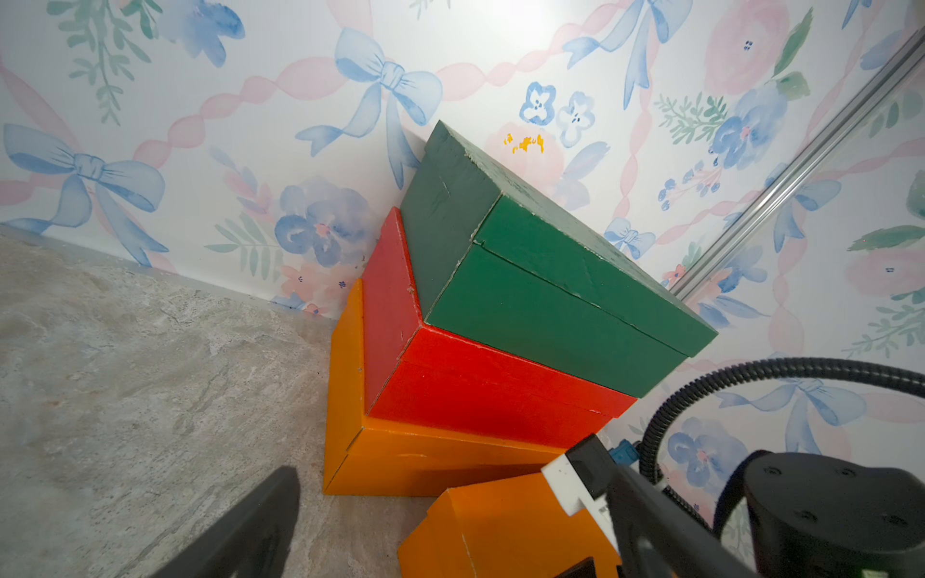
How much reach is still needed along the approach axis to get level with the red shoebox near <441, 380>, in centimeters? 18 centimeters
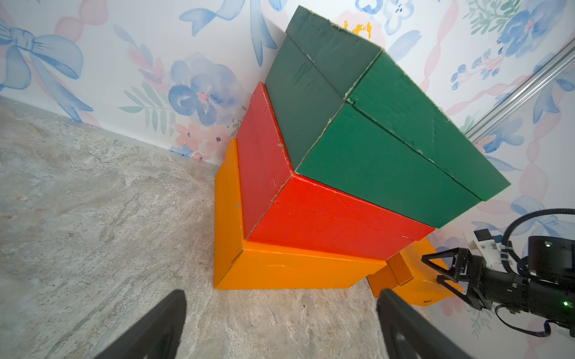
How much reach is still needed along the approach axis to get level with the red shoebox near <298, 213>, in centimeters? 14 centimeters
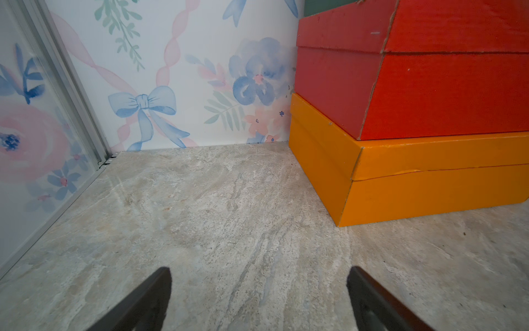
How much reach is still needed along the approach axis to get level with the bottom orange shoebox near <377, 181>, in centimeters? 13 centimeters
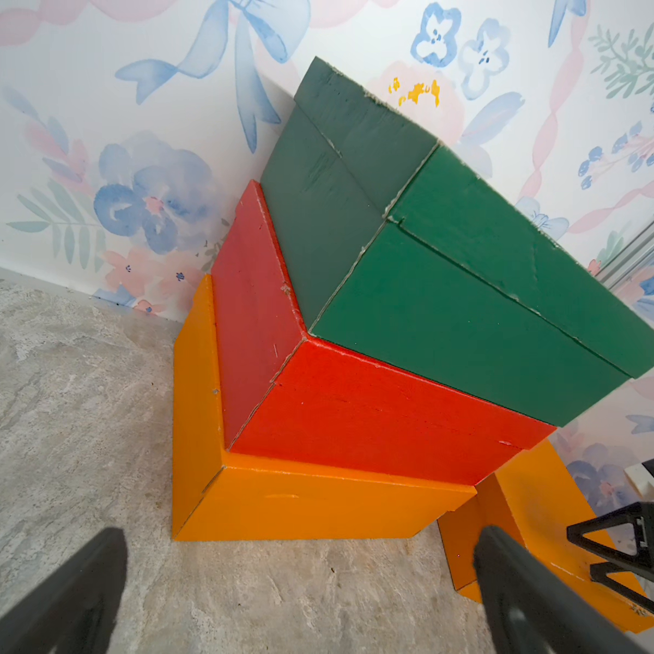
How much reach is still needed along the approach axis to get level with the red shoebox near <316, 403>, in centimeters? 15 centimeters
